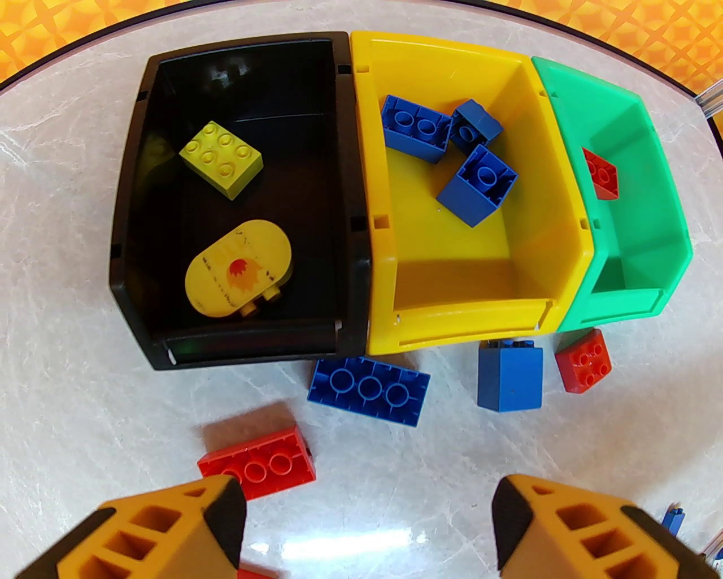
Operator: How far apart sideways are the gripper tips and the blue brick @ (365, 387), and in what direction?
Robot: Should be 13 mm right.
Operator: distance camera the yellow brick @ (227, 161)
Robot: Roughly 213 mm.
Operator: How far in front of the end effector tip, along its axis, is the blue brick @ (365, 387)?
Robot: Looks like 105 mm.
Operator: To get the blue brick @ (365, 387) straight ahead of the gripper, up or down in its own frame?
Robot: You'd move down.
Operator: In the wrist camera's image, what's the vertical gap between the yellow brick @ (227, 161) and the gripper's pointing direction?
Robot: Just 63 mm up.
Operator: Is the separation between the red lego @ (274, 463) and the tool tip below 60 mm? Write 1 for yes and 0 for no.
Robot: 0
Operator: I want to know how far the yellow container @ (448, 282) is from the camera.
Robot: It's roughly 239 mm from the lens.
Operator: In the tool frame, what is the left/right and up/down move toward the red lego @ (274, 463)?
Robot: Shift 40 mm left and 89 mm down.
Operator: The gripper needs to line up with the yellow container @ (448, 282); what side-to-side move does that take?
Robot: That's 69 mm right.
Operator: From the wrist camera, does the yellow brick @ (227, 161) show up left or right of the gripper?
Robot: Left, judging by the image.
